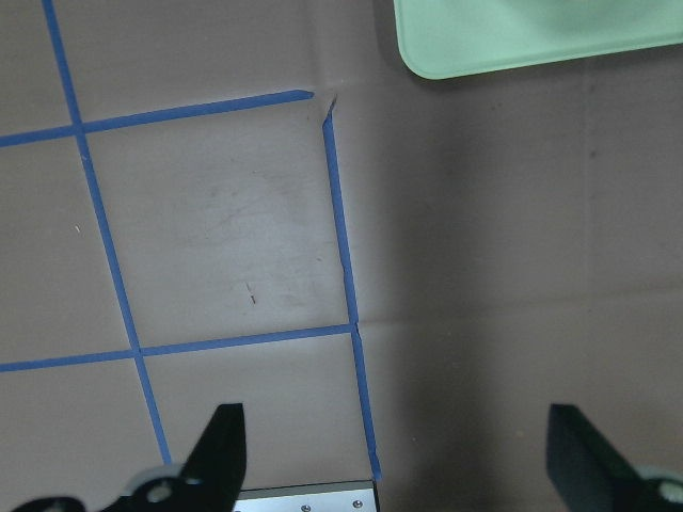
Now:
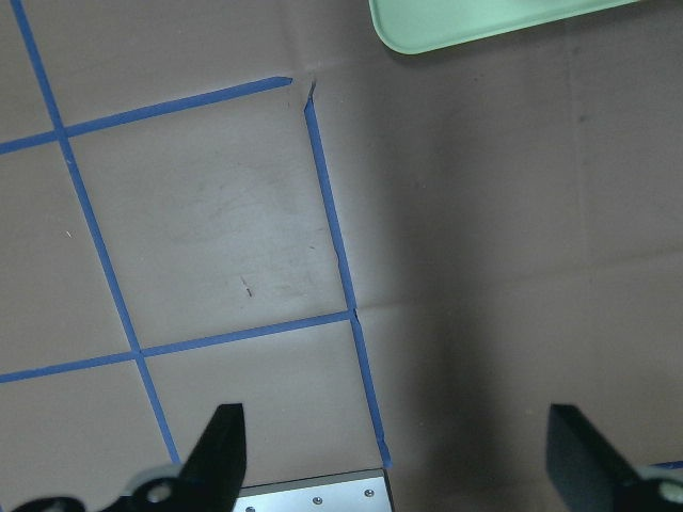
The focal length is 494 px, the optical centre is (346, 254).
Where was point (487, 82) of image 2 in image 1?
[504, 112]
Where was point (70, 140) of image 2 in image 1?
[87, 136]
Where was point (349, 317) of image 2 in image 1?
[350, 330]
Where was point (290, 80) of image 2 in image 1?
[311, 94]
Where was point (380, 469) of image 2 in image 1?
[370, 481]
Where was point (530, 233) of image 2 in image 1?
[534, 261]
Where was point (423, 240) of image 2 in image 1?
[429, 260]
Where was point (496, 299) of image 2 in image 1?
[496, 322]
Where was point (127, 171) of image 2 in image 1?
[142, 171]
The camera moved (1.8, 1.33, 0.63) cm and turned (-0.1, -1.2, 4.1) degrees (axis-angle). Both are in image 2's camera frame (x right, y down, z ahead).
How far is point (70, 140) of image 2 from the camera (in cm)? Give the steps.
Same point in image 1: (87, 136)
Lens distortion: small
Corrected for the turn = (87, 136) rotated by (0.1, 1.2, -4.1) degrees = (92, 155)
Disparity in x = 92 - 70 = 22 px
Pixels from centre = 92 - 346 = -254 px
Depth = (focal length * move right - pixels from centre * move ahead) / disparity = (494 * 1.8 - (-254) * 0.63) / 22 = (889.2 - (-160.02)) / 22 = 1049.22 / 22 = 47.7 cm
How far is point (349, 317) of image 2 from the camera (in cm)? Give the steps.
Same point in image 1: (350, 330)
Lens distortion: small
Corrected for the turn = (350, 330) rotated by (0.1, 1.2, -4.1) degrees = (366, 328)
Disparity in x = 366 - 349 = 17 px
Pixels from centre = 366 - 346 = 20 px
Depth = (focal length * move right - pixels from centre * move ahead) / disparity = (494 * 1.8 - 20 * 0.63) / 17 = (889.2 - 12.6) / 17 = 876.6 / 17 = 51.6 cm
